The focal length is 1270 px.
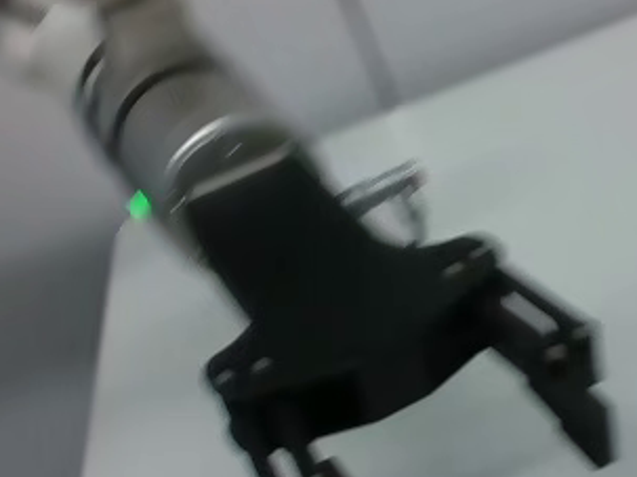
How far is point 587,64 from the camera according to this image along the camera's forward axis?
771 mm

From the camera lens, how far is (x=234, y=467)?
0.540 meters

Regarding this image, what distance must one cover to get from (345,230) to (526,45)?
472 millimetres

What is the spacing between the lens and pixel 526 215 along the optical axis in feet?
2.088

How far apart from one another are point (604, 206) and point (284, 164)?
254 mm

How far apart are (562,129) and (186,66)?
1.056ft

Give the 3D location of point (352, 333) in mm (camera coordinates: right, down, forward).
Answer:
(9, 27, 362)

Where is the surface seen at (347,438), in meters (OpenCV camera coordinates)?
(0.012, 0.083, 0.527)

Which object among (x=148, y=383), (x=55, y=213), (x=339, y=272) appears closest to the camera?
(x=339, y=272)

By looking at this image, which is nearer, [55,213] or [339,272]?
[339,272]

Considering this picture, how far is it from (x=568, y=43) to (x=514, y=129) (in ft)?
0.359

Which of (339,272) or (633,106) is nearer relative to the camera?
(339,272)

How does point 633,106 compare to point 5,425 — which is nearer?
point 633,106

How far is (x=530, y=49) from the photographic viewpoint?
0.830m

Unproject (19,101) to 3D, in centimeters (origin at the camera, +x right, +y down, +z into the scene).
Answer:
(-17.8, -8.1, 80.4)

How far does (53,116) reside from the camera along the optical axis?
810mm

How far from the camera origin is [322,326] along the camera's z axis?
36.6 centimetres

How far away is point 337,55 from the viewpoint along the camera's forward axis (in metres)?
0.827

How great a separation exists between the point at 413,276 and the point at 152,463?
0.767ft

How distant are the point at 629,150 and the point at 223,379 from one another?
0.357m

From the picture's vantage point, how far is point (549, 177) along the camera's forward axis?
66.1cm

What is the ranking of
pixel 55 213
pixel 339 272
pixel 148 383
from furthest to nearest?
pixel 55 213 → pixel 148 383 → pixel 339 272

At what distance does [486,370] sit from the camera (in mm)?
530
